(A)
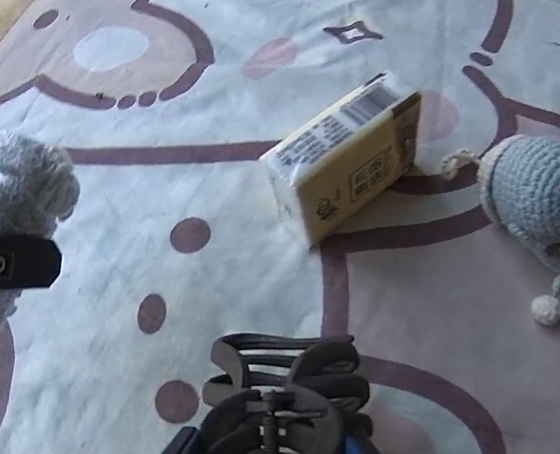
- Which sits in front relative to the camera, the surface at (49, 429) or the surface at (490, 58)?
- The surface at (49, 429)
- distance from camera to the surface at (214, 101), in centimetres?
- Approximately 29 centimetres
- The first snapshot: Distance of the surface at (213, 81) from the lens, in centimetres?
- Approximately 30 centimetres
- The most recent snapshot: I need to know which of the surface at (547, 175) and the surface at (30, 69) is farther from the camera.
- The surface at (30, 69)
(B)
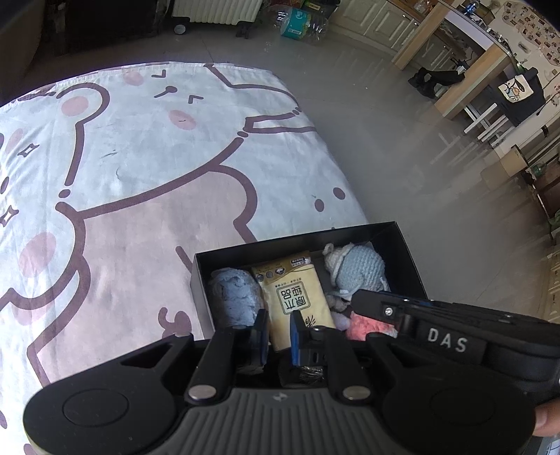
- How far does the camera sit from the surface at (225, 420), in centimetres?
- Approximately 4 centimetres
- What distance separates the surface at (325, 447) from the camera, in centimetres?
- Approximately 4 centimetres
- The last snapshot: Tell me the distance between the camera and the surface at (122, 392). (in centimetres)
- Approximately 5 centimetres
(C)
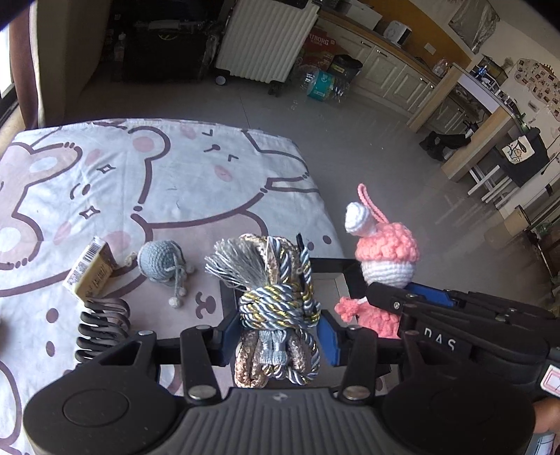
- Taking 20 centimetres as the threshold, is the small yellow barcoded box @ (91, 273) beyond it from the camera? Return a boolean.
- True
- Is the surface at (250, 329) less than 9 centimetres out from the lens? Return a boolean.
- False
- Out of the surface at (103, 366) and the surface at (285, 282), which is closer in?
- The surface at (103, 366)
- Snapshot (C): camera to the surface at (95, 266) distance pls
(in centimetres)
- Approximately 25 centimetres
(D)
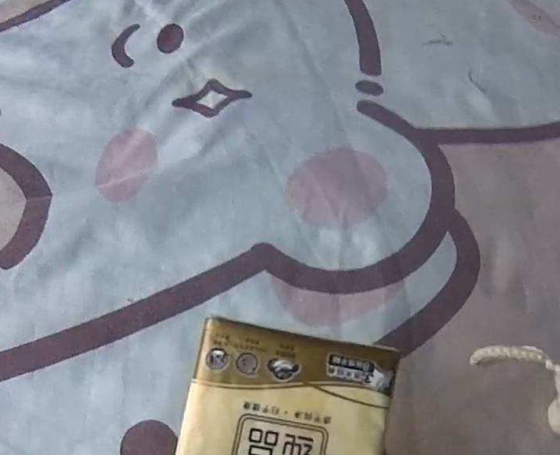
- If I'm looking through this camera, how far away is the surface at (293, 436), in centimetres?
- Approximately 12 centimetres
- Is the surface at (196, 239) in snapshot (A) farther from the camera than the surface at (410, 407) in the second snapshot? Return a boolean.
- True
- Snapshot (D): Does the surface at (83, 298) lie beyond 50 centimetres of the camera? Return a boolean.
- False
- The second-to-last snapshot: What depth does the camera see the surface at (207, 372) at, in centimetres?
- Approximately 6 centimetres
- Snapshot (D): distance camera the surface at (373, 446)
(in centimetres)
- Approximately 12 centimetres
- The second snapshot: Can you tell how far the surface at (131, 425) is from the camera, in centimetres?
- Approximately 4 centimetres
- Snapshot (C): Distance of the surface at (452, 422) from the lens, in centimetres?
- Approximately 3 centimetres
